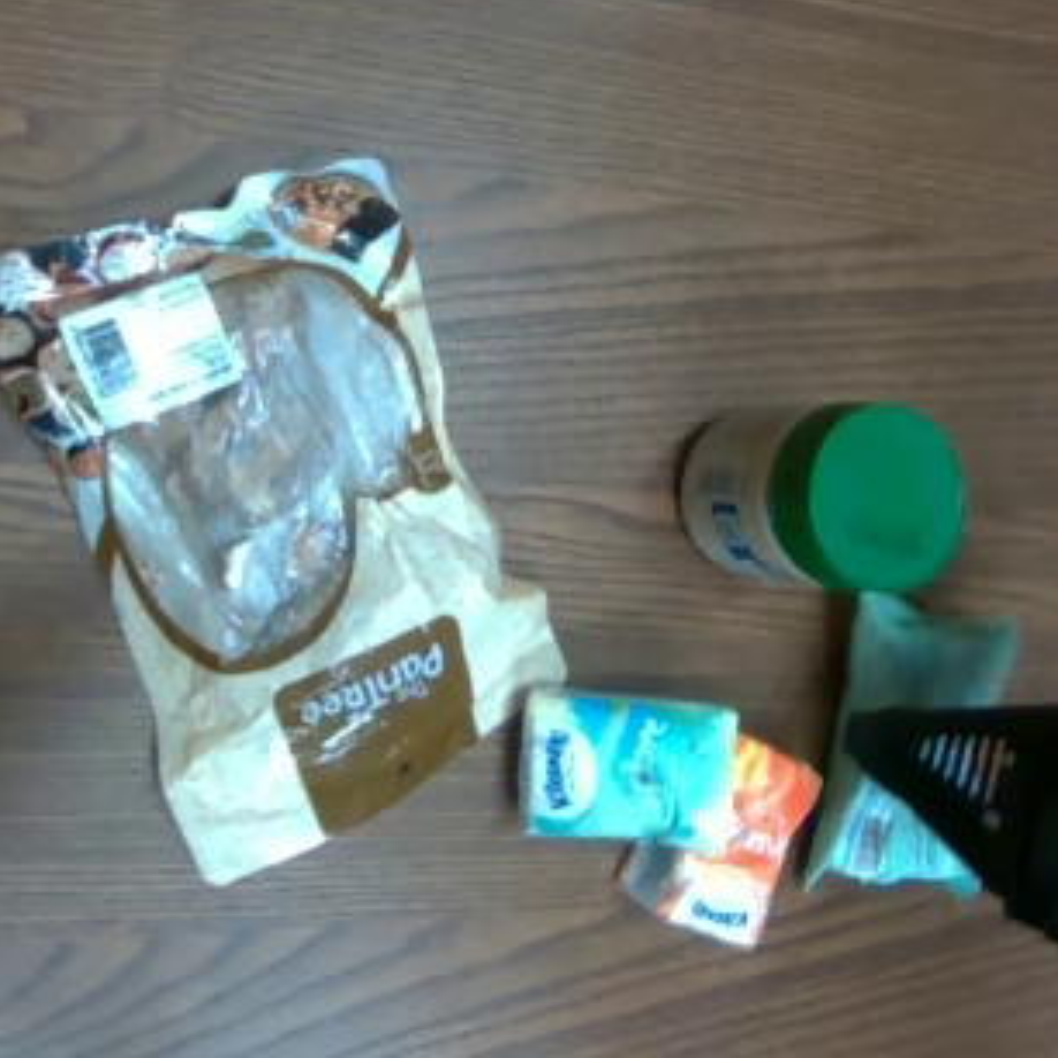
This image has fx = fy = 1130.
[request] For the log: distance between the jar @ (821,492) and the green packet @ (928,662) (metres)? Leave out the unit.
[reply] 0.125
